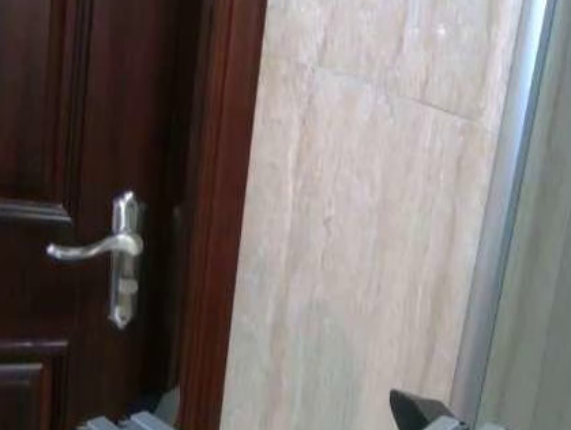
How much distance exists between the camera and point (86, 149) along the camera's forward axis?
0.55m

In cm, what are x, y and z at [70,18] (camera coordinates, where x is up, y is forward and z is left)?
(17.5, 52.8, 25.7)

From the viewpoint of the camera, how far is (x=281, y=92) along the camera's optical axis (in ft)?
1.89

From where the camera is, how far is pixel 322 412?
0.66m

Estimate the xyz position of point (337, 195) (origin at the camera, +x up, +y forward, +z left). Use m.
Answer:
(0.020, 0.632, -0.072)

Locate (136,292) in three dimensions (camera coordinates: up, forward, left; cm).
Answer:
(-7.9, 58.8, 20.2)

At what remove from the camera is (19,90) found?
0.51 meters

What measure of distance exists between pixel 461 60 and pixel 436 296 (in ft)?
0.93

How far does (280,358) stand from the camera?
0.61m

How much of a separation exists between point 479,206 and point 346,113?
30.0cm

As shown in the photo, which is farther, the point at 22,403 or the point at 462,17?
the point at 462,17

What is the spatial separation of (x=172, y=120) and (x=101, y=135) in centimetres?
9.0

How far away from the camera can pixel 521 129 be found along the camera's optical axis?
760mm

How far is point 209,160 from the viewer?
0.52 m

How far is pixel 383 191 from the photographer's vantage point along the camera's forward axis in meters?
0.67

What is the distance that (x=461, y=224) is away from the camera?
75.4 cm

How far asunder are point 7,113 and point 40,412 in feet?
0.94

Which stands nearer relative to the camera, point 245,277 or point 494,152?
point 245,277

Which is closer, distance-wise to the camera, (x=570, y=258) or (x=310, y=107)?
(x=310, y=107)

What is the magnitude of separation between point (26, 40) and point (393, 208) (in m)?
0.52

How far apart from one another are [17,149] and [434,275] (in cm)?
61.9
